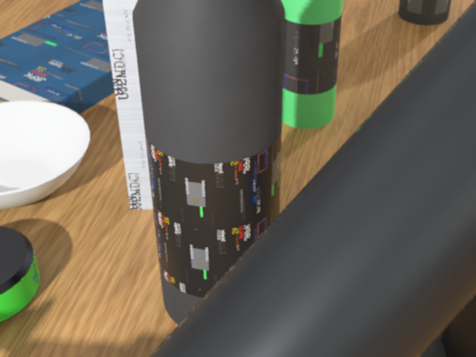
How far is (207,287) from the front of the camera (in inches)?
19.47

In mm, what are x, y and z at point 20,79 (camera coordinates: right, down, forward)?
(-232, -105, 775)

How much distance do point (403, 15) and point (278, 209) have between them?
1.752 ft

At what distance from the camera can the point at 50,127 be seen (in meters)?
0.705

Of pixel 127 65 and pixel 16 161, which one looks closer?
pixel 127 65

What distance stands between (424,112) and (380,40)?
0.694m

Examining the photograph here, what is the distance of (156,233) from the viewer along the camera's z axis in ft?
1.659

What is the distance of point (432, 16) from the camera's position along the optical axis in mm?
921

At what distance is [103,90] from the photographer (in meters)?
0.787

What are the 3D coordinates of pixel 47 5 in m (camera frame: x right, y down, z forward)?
(-0.260, -0.236, 0.994)

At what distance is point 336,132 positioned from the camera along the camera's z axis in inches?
28.94

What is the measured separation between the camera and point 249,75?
40.3 centimetres

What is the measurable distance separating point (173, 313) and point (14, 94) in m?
0.366

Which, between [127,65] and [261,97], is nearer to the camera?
[261,97]

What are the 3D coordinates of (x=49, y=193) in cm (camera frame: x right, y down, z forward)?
(-16.3, 1.3, 63.0)

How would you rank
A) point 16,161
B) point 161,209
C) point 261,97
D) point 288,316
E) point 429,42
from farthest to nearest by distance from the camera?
point 429,42 > point 16,161 > point 161,209 > point 261,97 > point 288,316

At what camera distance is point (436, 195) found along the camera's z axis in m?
0.219

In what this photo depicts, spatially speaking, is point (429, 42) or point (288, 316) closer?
point (288, 316)

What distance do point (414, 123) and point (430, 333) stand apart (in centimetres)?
6.6

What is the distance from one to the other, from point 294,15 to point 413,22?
12.42 inches

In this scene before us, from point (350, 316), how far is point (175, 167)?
0.241 m

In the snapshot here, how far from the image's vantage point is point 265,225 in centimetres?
48.1

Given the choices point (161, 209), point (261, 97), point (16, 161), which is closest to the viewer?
point (261, 97)
